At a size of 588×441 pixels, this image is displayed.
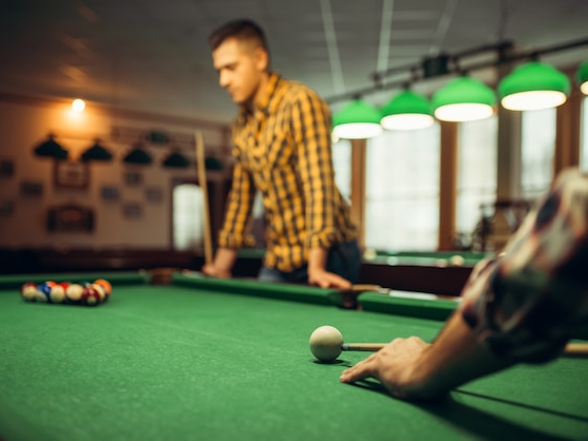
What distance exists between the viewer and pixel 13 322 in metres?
1.75

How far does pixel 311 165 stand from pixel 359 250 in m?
0.54

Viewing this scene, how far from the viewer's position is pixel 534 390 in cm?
99

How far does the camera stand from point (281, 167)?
8.88 feet

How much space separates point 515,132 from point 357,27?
3.32 meters

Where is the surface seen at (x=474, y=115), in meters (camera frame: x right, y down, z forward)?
(1.51, -0.88, 4.70)

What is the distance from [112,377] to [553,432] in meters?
0.76

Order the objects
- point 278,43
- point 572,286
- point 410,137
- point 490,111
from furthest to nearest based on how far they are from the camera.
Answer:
point 410,137 → point 278,43 → point 490,111 → point 572,286

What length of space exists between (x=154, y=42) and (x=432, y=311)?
581 centimetres

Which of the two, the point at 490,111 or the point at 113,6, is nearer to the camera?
the point at 490,111

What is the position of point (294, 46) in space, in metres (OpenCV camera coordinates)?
(0.00, -2.09, 6.73)

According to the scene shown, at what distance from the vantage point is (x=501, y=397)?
0.95 metres

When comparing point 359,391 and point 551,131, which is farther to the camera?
point 551,131

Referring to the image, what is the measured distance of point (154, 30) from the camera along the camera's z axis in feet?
20.4

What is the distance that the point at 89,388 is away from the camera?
38.4 inches

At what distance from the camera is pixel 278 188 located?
2750 mm

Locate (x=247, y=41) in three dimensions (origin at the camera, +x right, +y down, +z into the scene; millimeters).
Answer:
(-220, -848, 2656)

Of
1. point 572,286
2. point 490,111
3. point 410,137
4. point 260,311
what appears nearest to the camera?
point 572,286

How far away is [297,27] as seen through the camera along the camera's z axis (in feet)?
20.0

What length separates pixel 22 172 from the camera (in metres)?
9.56

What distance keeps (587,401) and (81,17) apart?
6090 mm

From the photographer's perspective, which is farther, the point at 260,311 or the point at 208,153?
the point at 208,153

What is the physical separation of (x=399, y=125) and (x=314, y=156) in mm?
2756
